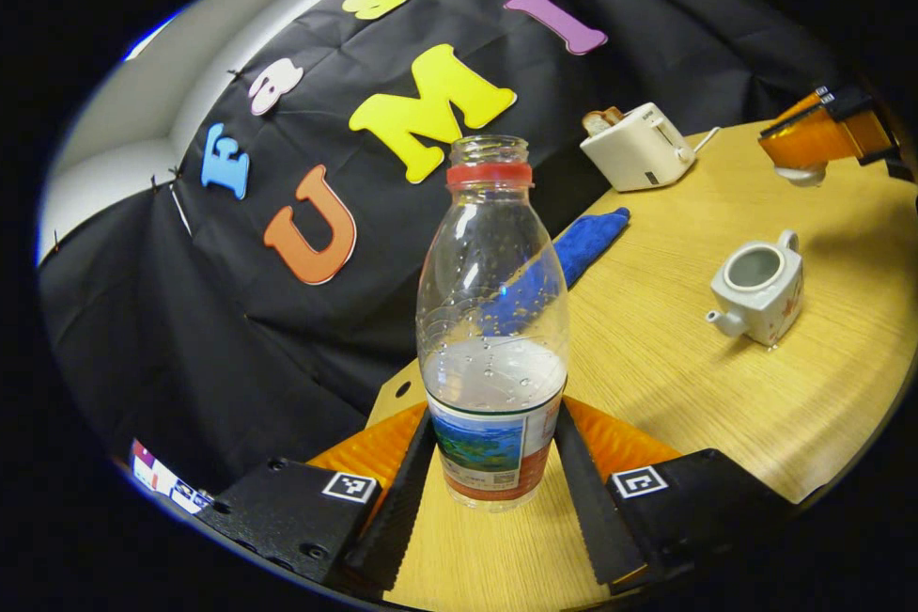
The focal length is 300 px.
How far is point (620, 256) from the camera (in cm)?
42.5
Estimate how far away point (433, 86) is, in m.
0.54
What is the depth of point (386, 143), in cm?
56.6
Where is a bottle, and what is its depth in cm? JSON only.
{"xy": [492, 314], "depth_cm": 10.2}
